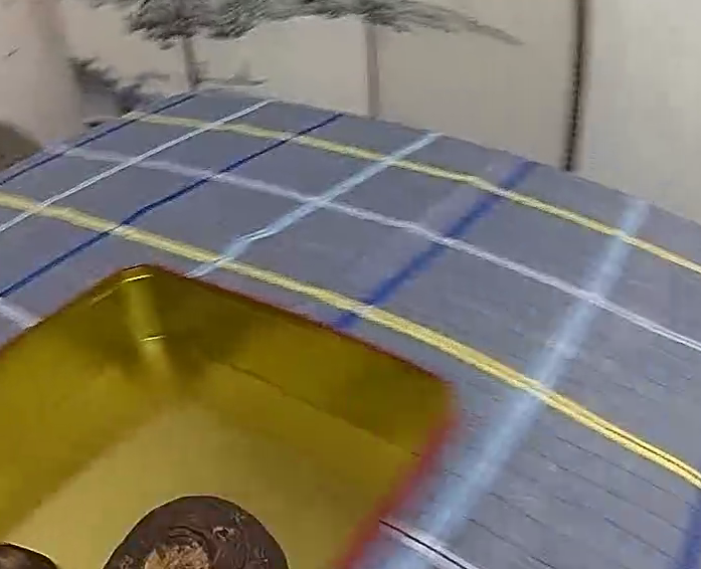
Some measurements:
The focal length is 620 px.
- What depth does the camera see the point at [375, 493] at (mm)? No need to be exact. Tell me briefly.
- About 239 millimetres.
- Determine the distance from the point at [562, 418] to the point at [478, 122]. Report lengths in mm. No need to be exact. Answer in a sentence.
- It comes to 800 millimetres.
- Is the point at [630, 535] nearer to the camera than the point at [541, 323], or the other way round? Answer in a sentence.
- The point at [630, 535] is nearer the lens.
